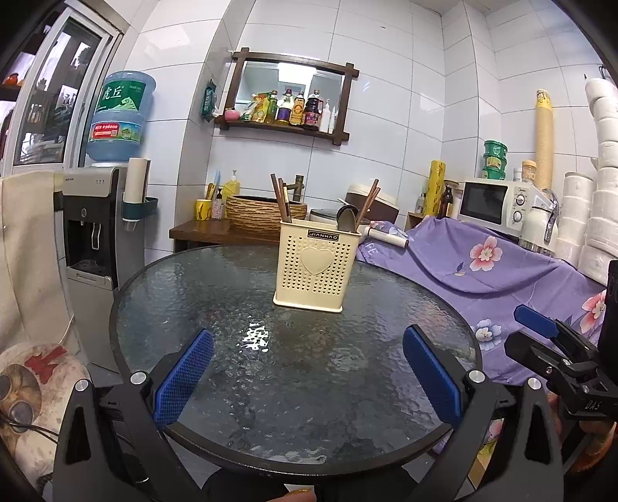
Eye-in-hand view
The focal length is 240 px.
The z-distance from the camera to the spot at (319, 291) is 437 mm.
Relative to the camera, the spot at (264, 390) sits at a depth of 236 mm.
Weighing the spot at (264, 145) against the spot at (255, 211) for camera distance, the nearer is the spot at (255, 211).
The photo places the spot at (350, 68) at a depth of 1093 mm.
